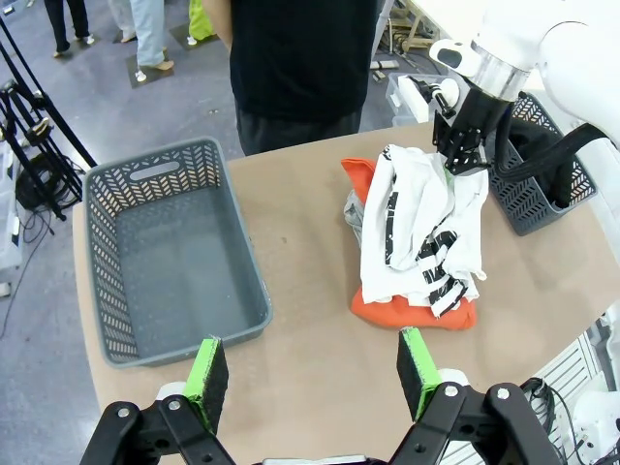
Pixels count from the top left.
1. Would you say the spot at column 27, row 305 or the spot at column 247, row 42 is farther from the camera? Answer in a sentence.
When the spot at column 27, row 305 and the spot at column 247, row 42 are compared by camera distance, the farther is the spot at column 27, row 305.
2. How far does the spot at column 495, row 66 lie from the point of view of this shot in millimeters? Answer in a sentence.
From the viewpoint of this photo, the spot at column 495, row 66 is 341 millimetres away.
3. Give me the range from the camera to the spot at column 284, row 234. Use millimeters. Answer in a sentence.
The distance from the camera to the spot at column 284, row 234 is 596 millimetres.
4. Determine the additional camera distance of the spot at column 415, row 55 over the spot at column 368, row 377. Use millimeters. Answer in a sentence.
Relative to the spot at column 368, row 377, the spot at column 415, row 55 is further back by 1772 millimetres.
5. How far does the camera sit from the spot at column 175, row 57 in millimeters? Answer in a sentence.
The distance from the camera to the spot at column 175, row 57 is 2019 millimetres.
